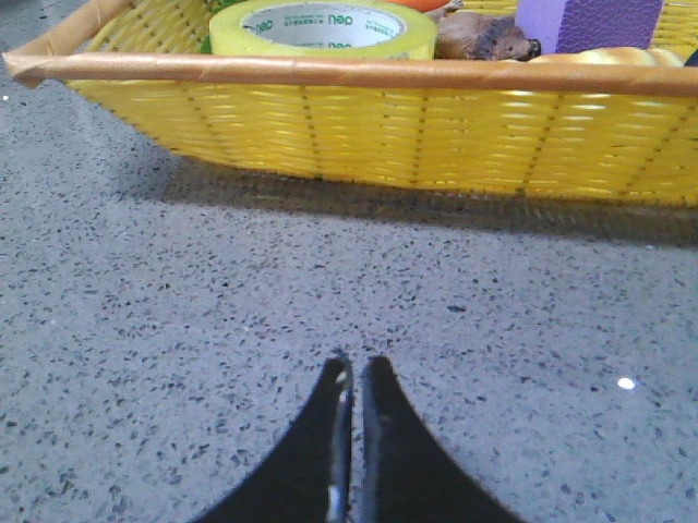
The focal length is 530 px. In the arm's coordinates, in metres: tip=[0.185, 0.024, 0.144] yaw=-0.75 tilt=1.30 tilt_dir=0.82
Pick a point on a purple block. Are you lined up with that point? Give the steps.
Purple block: pixel (589, 21)
Going straight down, the gripper lands at: (359, 489)
Gap right in the image ~ 0.139 m
Gap up in the image ~ 0.246 m
Image right, in the arm's axes = (cos(yaw), sin(yaw)) = (cos(-0.75), sin(-0.75)) = (0.732, -0.682)
Image up, in the arm's axes = (-sin(yaw), cos(yaw)) = (0.682, 0.732)
Move = gap right * image right + gap up * image up = 0.139 * (0.732, -0.682) + 0.246 * (0.682, 0.732) = (0.270, 0.085) m
New position = tip + move = (0.185, 0.024) + (0.270, 0.085) = (0.455, 0.109) m
Distance to move = sqrt(0.270**2 + 0.085**2) = 0.283 m
Lined up (within 0.02 m)? 0.283 >= 0.02, so no
